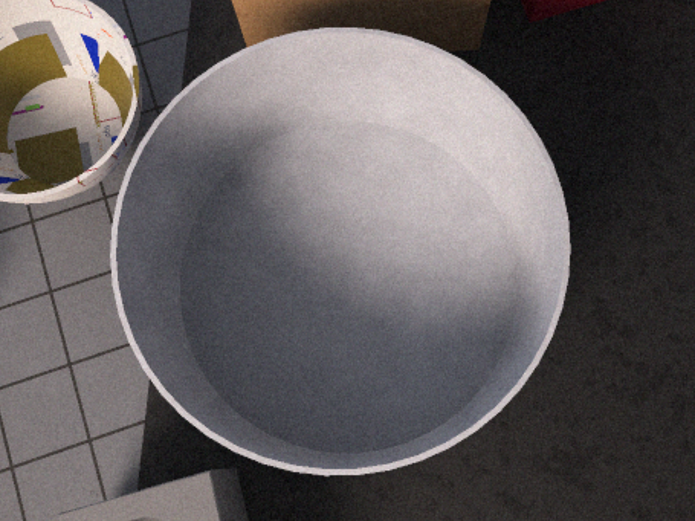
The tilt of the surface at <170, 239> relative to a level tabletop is 84°.
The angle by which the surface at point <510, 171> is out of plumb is 4°.
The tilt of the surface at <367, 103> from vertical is 6°.
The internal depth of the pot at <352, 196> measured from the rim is 2.9 inches.
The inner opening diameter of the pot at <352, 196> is 5.7 inches.
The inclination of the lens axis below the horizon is 78°.
